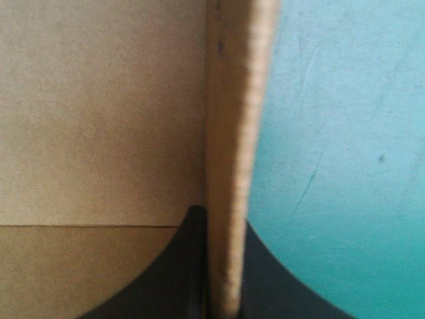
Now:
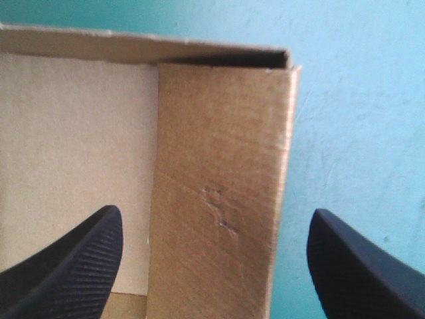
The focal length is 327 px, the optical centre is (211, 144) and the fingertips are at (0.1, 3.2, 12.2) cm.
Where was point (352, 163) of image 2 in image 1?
[344, 47]
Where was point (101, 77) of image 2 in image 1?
out of view
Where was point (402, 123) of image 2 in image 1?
out of view
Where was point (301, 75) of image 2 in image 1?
out of view
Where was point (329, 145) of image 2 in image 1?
[311, 17]
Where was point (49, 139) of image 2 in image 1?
out of view
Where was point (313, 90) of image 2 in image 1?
out of view
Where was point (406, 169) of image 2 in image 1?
[418, 58]
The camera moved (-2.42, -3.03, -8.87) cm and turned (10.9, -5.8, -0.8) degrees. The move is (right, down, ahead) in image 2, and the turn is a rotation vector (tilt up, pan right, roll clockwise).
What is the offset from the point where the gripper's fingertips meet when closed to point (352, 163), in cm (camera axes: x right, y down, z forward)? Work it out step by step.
Same point in image 1: (344, 47)
Lens distortion: small
Corrected for the turn = (344, 47) rotated by (-10.9, 5.8, 0.8) degrees = (379, 111)
Disparity in y = 111 − 163 = -52 px
Pixels from centre = 111 − 144 = -33 px
Depth = (focal length × move down − pixels from centre × move ahead) ÷ disparity = (327 × (-3.03) − (-33) × (-8.87)) ÷ (-52) = (-990.81 − 292.71) ÷ (-52) = -1283.52 ÷ (-52) = 24.7 cm
Right of the camera = (x − centre x) × depth ÷ focal length = (352 − 211) × 24.7 ÷ 327 = 10.7 cm
Down from the camera = (y − centre y) × depth ÷ focal length = (163 − 144) × 24.7 ÷ 327 = 1.4 cm
From the fingertips = (right, down, depth) − fingertips = (10.7, 1.4, 24.7) − (0.1, 3.2, 12.2) = (10.6, -1.8, 12.5) cm
Between the fingers? no
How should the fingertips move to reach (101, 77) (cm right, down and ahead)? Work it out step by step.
Same point in image 1: out of view, so can't triangulate
Depth by eye ≈ 25.1 cm
Right of the camera = (x − centre x) × depth ÷ focal length = (101 − 211) × 25.1 ÷ 327 = -8.4 cm
Down from the camera = (y − centre y) × depth ÷ focal length = (77 − 144) × 25.1 ÷ 327 = -5.1 cm
From the fingertips = (right, down, depth) − fingertips = (-8.4, -5.1, 25.1) − (0.1, 3.2, 12.2) = (-8.5, -8.3, 12.9) cm
Between the fingers? no
